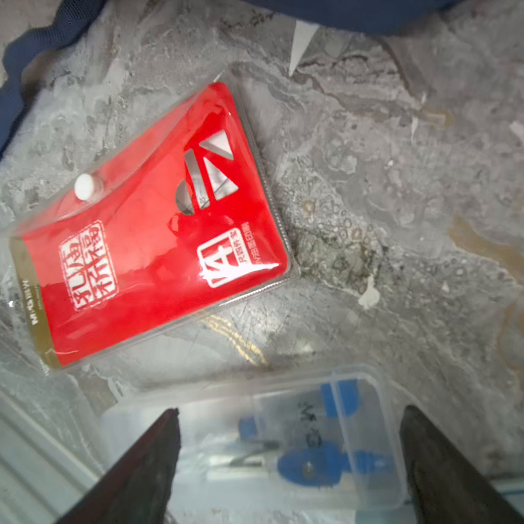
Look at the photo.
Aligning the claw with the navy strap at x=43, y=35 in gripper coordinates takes 5.1 inches to the left and 4.6 inches up.
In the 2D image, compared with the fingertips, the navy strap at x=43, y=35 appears higher.
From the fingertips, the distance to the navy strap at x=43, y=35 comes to 8.6 inches.
